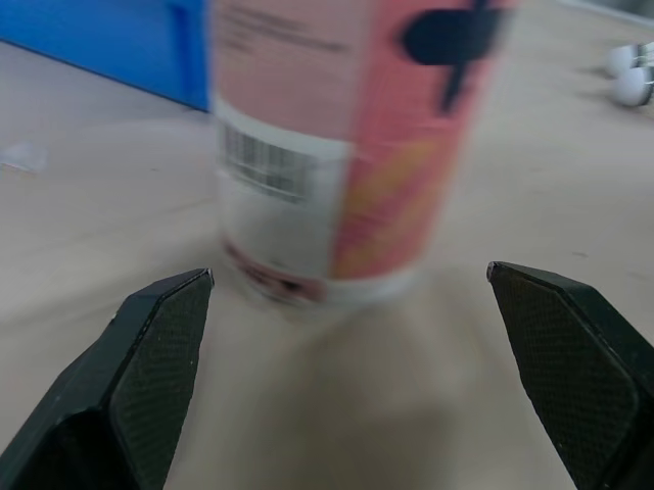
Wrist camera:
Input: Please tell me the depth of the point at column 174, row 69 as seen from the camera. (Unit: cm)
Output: It's about 17.5 cm away.
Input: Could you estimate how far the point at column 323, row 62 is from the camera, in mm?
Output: 74 mm.
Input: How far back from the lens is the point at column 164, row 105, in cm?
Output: The point at column 164, row 105 sits about 19.3 cm away.
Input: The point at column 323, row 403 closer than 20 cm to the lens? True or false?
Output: true
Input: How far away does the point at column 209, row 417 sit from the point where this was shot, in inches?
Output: 3.4 in from the camera.
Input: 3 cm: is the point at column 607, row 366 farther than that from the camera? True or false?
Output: true
